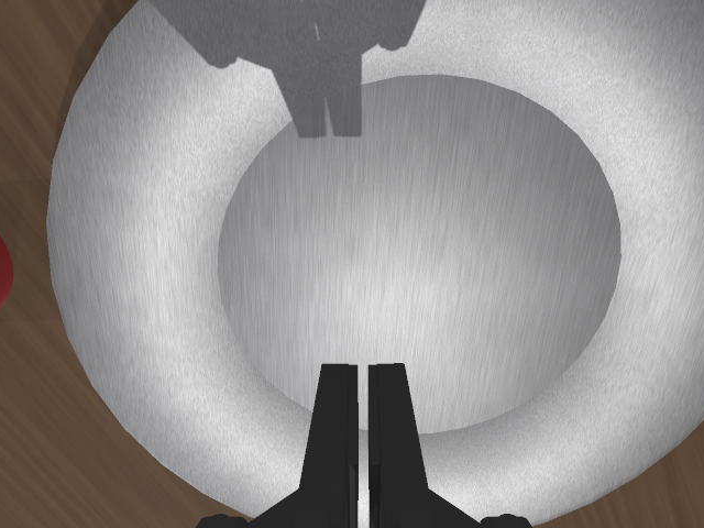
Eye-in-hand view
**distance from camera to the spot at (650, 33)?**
Roughly 18.1 cm

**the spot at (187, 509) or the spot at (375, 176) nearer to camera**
The spot at (375, 176)

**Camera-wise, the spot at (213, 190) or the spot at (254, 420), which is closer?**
The spot at (213, 190)

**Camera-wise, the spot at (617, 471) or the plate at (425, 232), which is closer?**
The plate at (425, 232)

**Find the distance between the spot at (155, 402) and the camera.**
Roughly 23.9 cm

